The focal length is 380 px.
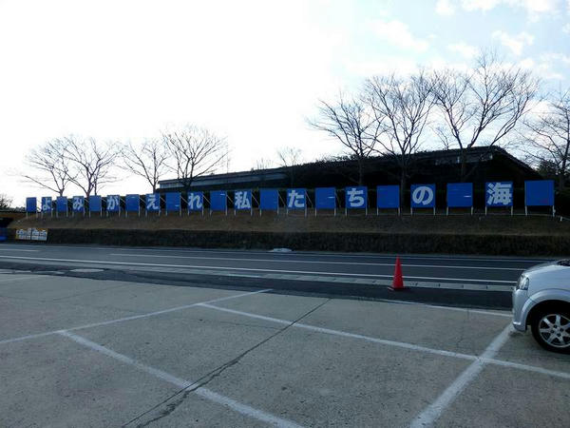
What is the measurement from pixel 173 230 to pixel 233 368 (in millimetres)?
23088

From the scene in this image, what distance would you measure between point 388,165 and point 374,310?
82.8 feet

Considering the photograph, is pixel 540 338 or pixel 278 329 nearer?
pixel 540 338

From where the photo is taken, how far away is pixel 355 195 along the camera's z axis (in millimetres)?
25859

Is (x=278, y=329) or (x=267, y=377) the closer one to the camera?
(x=267, y=377)

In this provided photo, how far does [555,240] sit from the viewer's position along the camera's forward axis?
16750 mm

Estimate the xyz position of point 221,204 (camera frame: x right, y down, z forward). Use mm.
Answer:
(-5164, -738, 31203)

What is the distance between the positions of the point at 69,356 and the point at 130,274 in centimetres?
794

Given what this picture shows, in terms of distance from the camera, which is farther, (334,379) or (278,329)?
(278,329)

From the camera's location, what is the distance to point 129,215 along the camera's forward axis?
36531mm

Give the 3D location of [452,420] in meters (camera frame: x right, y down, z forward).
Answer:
(1.38, 1.70, 3.14)

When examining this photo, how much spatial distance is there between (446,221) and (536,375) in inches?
783

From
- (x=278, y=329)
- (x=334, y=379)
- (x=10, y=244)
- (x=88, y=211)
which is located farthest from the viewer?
(x=88, y=211)

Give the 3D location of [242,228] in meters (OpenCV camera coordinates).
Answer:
(-2.98, 1.04, 26.94)

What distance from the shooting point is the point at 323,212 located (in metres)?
27.8

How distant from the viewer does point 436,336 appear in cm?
543

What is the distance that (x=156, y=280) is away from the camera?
36.4ft

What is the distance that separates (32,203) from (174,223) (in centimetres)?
2205

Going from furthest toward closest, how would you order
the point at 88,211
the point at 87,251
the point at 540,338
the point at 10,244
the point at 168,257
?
the point at 88,211 > the point at 10,244 > the point at 87,251 > the point at 168,257 > the point at 540,338

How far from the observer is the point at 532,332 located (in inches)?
192

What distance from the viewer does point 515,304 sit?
510 centimetres

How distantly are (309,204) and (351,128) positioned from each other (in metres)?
6.66

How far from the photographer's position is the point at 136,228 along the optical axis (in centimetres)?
2975
